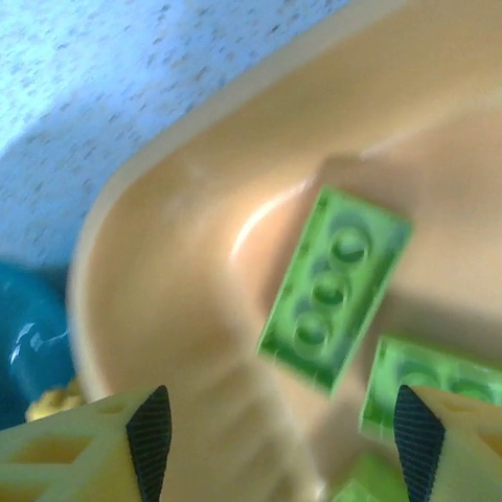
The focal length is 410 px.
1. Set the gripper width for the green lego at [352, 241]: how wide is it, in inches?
about 1.2 in
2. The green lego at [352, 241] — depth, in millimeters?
about 130 mm
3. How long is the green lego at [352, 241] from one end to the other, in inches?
about 2.5 in
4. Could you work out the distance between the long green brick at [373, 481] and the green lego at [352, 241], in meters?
about 0.085 m
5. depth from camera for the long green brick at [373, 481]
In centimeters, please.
about 14.2 cm
